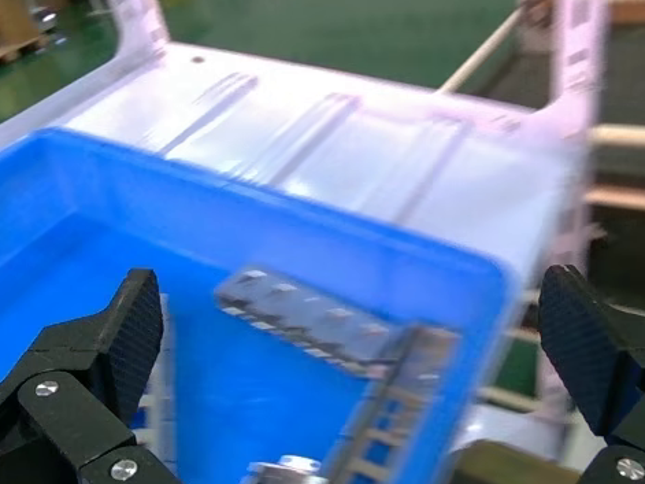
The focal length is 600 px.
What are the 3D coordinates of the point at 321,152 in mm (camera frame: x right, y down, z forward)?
(-2, -76, 514)

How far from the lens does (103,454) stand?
88 millimetres

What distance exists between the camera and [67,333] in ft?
0.404

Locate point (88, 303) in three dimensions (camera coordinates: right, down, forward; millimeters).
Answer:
(-153, 40, 386)

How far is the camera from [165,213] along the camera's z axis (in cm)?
40.7

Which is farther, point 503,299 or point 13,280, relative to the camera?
point 13,280

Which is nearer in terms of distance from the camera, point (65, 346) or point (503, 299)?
point (65, 346)

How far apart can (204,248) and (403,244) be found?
5.99 inches

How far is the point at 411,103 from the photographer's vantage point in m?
0.558

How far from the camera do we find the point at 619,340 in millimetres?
122

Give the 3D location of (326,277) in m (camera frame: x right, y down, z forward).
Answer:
(0.002, 0.022, 0.362)

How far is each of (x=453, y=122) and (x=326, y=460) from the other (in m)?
0.344

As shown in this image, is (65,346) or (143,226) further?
(143,226)

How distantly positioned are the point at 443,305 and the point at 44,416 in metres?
0.255

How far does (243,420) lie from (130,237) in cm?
18.2

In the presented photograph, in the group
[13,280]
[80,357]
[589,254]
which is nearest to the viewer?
[80,357]

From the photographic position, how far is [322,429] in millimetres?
307

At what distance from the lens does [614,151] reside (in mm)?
969

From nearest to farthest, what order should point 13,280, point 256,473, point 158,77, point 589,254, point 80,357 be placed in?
point 80,357, point 256,473, point 13,280, point 158,77, point 589,254

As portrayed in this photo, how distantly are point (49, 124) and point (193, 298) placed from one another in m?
0.316

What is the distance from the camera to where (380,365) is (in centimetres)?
32.4

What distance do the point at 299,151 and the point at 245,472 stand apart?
297 millimetres

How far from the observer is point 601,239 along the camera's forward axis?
1321 mm
